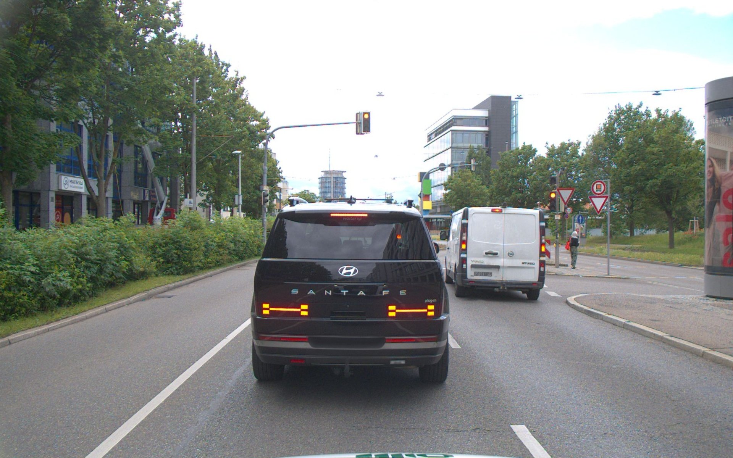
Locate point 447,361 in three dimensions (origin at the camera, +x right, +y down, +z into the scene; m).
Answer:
(0.68, 1.18, 5.60)

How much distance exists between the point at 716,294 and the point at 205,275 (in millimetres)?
13879

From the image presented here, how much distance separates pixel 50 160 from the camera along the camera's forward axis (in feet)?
67.0

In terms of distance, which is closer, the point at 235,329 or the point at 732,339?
the point at 732,339

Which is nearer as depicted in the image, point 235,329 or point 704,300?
point 235,329

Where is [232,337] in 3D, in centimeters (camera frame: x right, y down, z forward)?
(-190, 146, 838)

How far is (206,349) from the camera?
7753mm

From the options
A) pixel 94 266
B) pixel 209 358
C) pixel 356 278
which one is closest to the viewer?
pixel 356 278

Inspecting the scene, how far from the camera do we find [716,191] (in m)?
14.2

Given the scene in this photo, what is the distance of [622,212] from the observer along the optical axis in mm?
64700

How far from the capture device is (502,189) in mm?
67703

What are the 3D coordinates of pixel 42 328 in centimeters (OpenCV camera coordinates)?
(-508, 152, 950)

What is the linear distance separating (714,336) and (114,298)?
1104 cm

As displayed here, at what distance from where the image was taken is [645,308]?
11.5 meters

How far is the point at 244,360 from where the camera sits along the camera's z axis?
7046 millimetres

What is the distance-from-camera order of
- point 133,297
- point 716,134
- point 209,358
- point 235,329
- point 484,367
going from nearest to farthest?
point 484,367 < point 209,358 < point 235,329 < point 133,297 < point 716,134

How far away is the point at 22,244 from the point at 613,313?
10.1 meters

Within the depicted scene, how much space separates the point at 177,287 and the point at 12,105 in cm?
814

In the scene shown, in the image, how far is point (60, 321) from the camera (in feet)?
33.3

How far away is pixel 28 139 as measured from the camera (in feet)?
61.8

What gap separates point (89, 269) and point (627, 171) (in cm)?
4119

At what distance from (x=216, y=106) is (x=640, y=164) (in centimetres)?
3070
